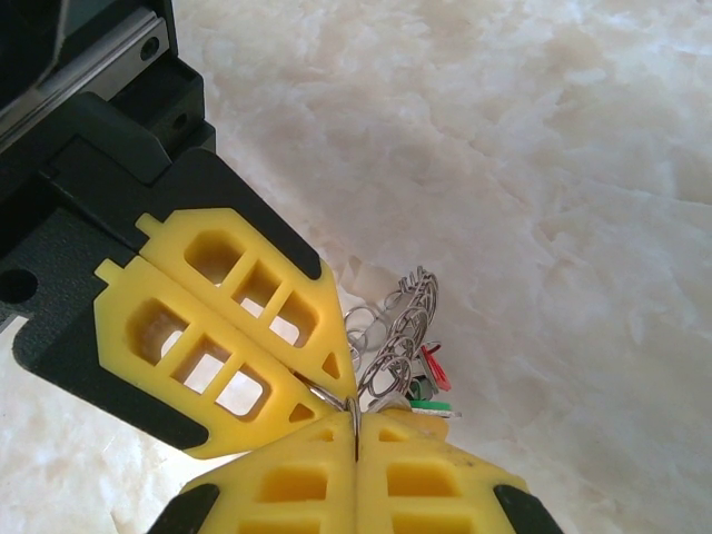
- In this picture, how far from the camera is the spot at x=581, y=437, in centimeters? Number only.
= 21.0
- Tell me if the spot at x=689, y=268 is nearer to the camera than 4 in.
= no
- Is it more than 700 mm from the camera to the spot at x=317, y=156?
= no
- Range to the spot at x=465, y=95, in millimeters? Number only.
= 309
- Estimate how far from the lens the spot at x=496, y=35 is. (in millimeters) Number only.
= 325
